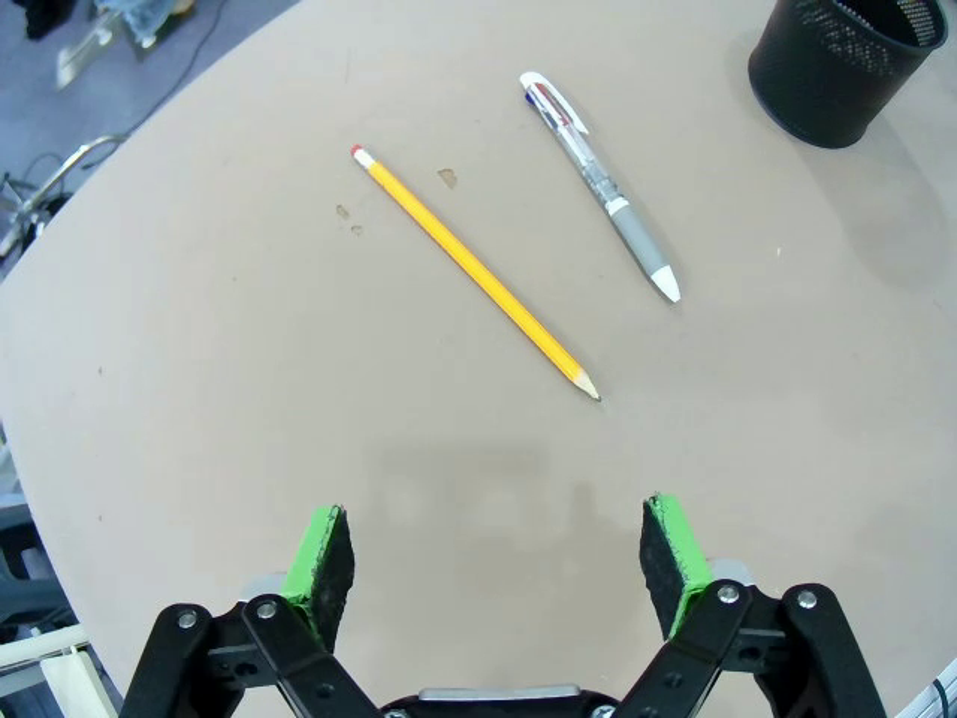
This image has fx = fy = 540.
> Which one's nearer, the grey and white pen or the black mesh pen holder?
the black mesh pen holder
